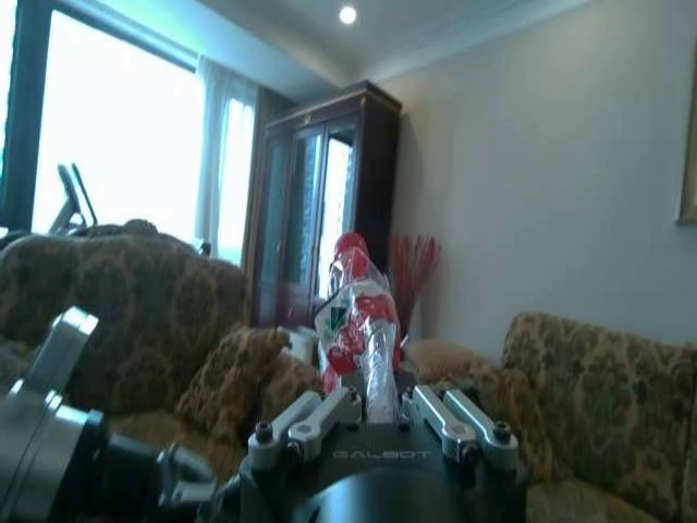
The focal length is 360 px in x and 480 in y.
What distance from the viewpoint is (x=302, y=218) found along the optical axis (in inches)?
129.88

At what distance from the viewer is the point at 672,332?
163.7cm

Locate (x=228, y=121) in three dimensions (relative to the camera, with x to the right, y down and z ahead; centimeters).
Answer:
(-134.0, -118.1, 380.5)

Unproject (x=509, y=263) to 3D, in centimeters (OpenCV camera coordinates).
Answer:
(98.9, -2.1, 222.8)

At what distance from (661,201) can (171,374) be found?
7.804 feet

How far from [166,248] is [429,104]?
207.8 cm

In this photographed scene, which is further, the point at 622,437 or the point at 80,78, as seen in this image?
the point at 80,78

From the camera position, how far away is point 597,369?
1.580 metres

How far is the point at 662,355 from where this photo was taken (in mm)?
1457

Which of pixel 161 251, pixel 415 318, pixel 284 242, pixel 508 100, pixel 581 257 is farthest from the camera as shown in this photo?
pixel 284 242

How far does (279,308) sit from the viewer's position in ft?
11.382

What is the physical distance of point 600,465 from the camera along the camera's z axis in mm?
1486

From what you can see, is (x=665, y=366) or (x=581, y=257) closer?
(x=665, y=366)

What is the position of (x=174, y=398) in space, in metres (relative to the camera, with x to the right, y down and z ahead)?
(-0.774, 0.427, 1.532)

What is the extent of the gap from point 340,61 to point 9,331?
9.696ft

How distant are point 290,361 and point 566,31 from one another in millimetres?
2118

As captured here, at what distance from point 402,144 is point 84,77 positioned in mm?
2831

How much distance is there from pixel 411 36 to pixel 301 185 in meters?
1.363

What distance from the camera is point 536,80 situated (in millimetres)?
2189

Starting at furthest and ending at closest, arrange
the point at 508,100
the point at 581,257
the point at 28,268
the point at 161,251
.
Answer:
1. the point at 508,100
2. the point at 581,257
3. the point at 161,251
4. the point at 28,268

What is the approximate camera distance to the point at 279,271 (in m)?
3.526

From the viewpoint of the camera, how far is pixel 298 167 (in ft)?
11.200

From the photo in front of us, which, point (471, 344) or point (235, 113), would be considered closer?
point (471, 344)
